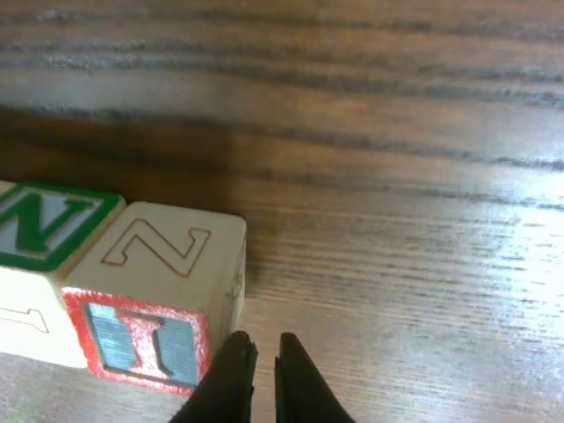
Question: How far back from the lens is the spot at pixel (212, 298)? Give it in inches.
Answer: 2.9 in

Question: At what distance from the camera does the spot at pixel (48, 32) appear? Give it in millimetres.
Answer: 75 mm

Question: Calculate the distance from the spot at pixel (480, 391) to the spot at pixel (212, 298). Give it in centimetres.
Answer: 8.9 cm

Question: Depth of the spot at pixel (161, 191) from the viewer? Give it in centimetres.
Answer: 9.3 cm

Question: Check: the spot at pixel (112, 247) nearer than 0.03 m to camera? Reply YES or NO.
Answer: NO

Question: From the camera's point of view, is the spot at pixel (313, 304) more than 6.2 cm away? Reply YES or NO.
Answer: YES

